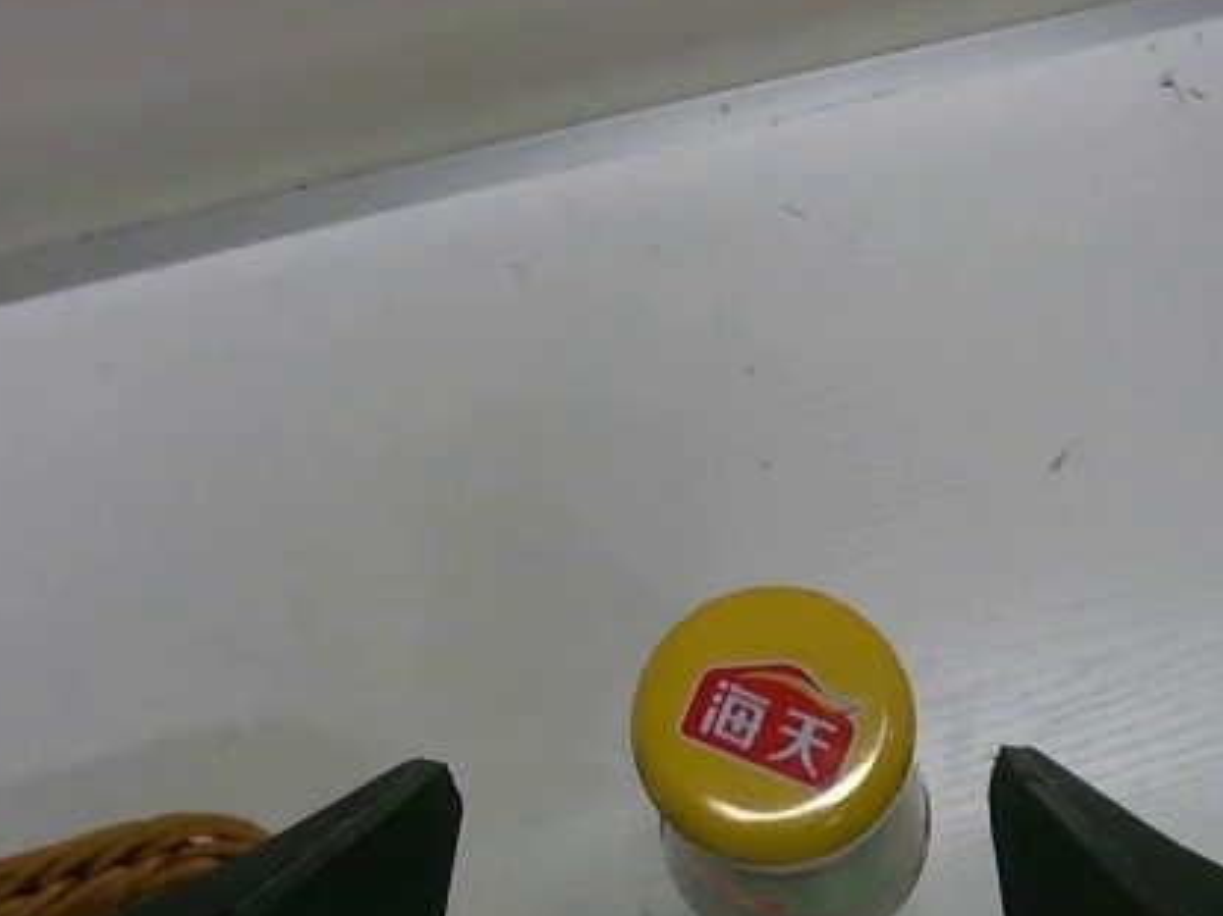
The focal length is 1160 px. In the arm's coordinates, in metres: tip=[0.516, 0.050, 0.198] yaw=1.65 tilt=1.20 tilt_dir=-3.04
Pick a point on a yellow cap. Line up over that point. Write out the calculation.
Yellow cap: at (776, 731)
Where the gripper would land: (720, 781)
Gap right in the picture ≈ 0.008 m
Gap up in the picture ≈ 0.002 m
Picture right, in the arm's axes = (cos(yaw), sin(yaw)) = (cos(1.65), sin(1.65)) = (-0.079, 0.997)
Picture up, in the arm's axes = (-sin(yaw), cos(yaw)) = (-0.997, -0.079)
Move = gap right × picture right + gap up × picture up = 0.008 × (-0.079, 0.997) + 0.002 × (-0.997, -0.079) = (-0.003, 0.008) m
Goal = tip + move = (0.516, 0.050) + (-0.003, 0.008) = (0.513, 0.058) m
Length of the move = √((-0.003)² + 0.008²) = 0.009 m
Lined up before the move (within 0.02 m)? 0.009 < 0.02, so yes
